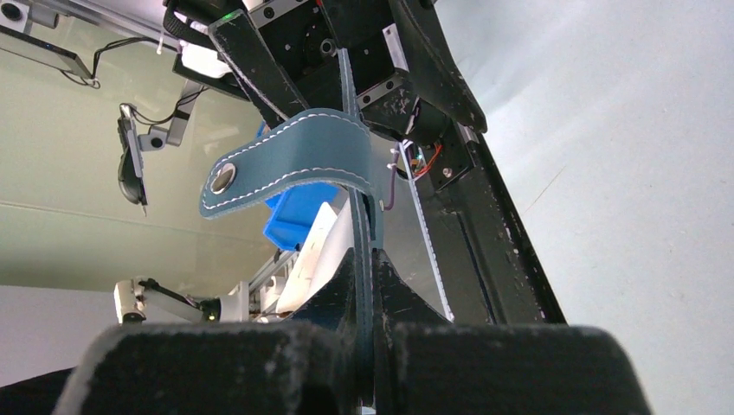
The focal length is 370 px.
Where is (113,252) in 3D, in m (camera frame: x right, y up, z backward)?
(-1.162, -0.195, -1.674)

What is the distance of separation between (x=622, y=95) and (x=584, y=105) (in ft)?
0.12

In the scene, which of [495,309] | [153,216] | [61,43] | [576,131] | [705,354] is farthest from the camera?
[153,216]

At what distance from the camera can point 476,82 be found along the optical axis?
543 millimetres

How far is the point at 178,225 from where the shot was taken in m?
1.66

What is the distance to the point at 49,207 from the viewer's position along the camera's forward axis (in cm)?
140.7

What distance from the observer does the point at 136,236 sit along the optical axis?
163.9cm

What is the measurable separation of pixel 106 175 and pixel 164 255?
0.55 meters

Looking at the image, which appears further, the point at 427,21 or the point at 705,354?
the point at 705,354

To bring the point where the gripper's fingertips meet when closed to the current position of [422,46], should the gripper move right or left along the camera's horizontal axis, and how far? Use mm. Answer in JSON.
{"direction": "right", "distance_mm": 31}

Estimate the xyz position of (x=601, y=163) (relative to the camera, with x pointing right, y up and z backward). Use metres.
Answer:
(0.239, 0.047, -0.381)

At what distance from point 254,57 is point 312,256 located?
0.54 m

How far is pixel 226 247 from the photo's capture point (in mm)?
1866

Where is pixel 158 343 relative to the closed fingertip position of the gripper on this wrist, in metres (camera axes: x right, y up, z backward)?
(-0.018, 0.005, 0.116)

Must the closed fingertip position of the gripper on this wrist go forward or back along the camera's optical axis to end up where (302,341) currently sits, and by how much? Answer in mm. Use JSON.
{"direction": "back", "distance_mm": 116}

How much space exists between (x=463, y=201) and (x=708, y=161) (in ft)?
0.84

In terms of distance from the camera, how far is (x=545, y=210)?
1.375 feet

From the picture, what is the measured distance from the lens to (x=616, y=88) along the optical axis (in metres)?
0.38

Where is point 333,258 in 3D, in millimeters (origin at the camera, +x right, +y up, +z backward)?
(-62, -84, -642)

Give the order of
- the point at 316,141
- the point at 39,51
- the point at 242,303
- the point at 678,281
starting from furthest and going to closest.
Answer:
the point at 242,303, the point at 39,51, the point at 678,281, the point at 316,141

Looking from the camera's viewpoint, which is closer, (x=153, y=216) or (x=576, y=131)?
(x=576, y=131)

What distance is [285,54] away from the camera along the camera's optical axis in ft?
0.75

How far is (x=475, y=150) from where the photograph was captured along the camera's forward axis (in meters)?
0.52

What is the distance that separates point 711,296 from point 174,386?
0.39 metres

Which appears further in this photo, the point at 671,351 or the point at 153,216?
the point at 153,216

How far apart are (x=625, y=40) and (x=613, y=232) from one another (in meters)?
0.20

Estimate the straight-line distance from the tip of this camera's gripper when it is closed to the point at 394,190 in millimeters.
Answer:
497
